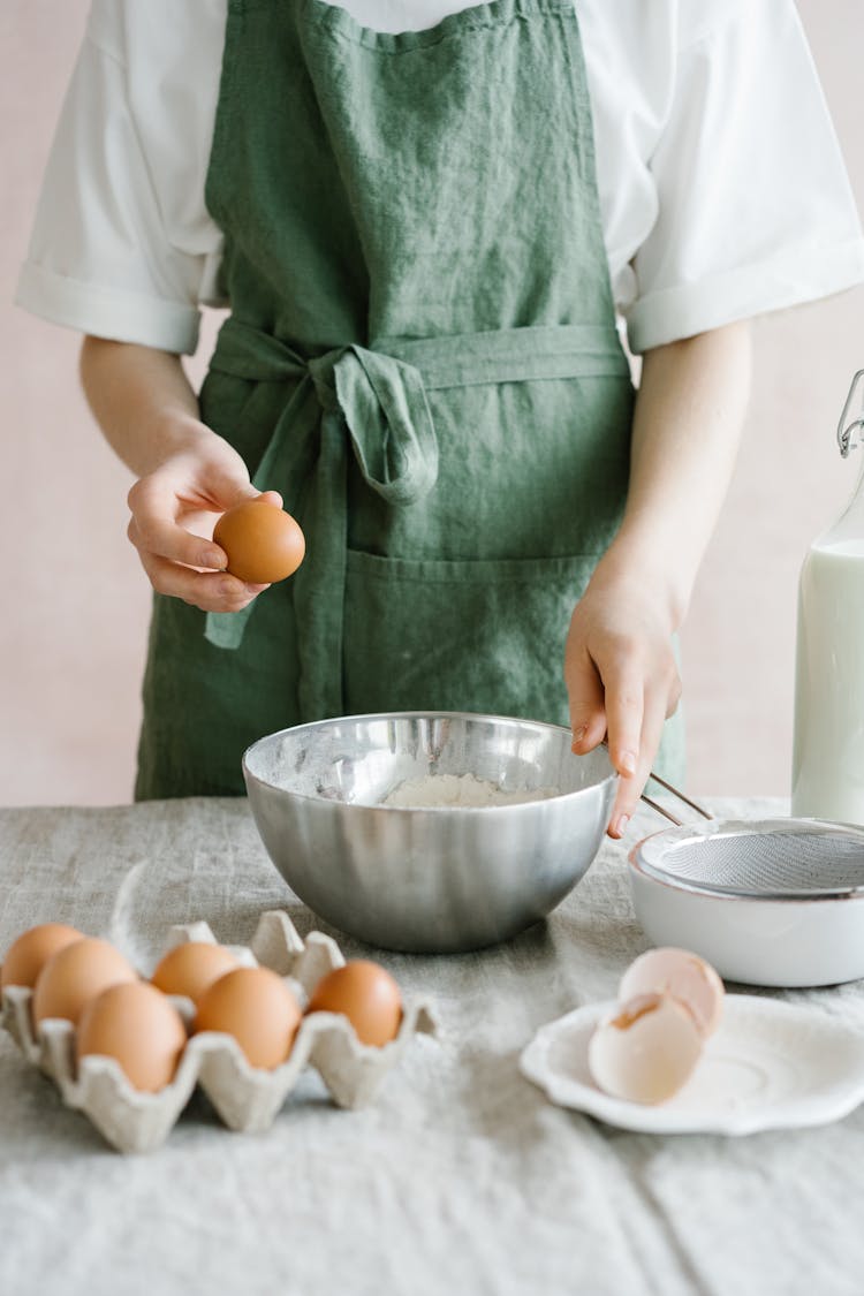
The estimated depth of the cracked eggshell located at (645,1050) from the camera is 39.7 inches.
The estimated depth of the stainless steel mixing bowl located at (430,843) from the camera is 45.4 inches.
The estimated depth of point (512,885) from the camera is 46.2 inches.
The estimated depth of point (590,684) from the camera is 49.8 inches.
